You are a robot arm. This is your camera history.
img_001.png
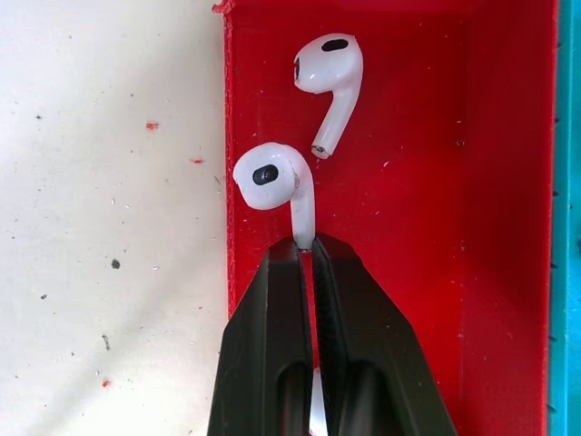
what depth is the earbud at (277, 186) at About 9.3cm.
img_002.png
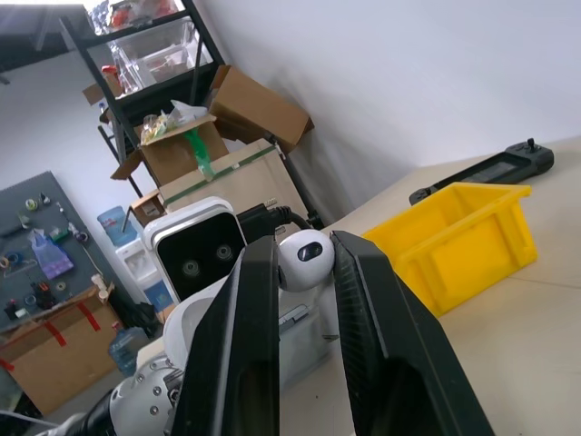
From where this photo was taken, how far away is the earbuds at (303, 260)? Roughly 9.4cm.
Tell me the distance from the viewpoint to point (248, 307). Somewhere near 6.7cm.
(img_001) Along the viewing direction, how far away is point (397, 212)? I'd say 11.6cm.
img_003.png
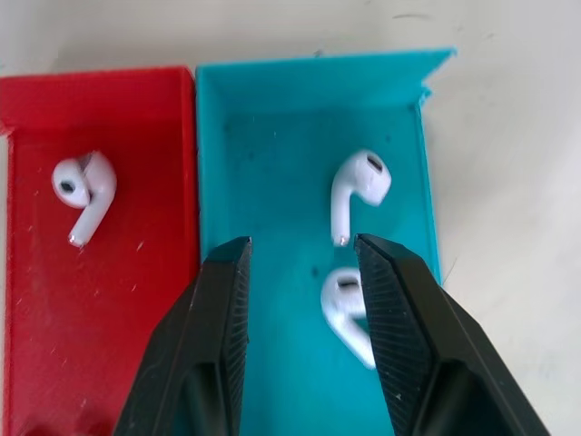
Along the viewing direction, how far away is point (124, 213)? 14.6cm or so.
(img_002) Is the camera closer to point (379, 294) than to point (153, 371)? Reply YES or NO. YES
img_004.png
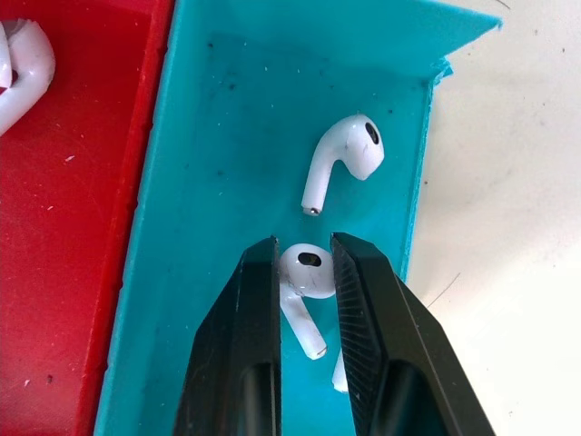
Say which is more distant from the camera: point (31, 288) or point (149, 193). It would be point (31, 288).
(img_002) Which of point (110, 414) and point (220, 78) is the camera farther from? Point (220, 78), by depth.
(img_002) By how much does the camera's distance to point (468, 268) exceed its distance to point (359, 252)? Around 27.3cm, I think.
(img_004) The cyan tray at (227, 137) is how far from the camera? It's 12.5cm away.
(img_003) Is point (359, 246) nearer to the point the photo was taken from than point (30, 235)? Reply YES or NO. YES
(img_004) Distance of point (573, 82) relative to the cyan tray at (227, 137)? Estimated: 14.0cm.
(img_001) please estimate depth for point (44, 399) Around 11.4cm.
